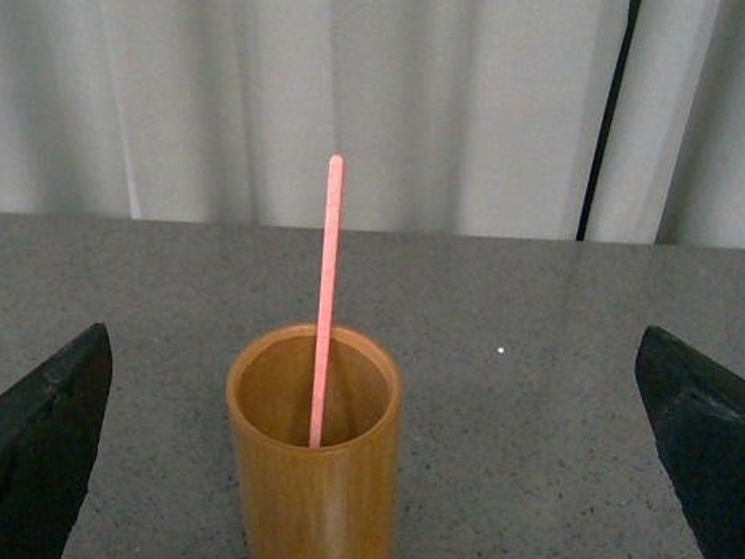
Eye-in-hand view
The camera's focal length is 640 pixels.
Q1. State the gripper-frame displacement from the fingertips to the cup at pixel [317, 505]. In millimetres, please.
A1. left: 5 mm, down: 182 mm, forward: 96 mm

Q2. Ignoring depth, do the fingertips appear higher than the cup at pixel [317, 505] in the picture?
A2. yes

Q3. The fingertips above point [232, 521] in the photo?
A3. yes

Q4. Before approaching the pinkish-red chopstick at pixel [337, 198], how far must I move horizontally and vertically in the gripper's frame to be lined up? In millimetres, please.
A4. right: 5 mm, down: 82 mm

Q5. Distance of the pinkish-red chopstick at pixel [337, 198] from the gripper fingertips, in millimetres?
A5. 205 mm

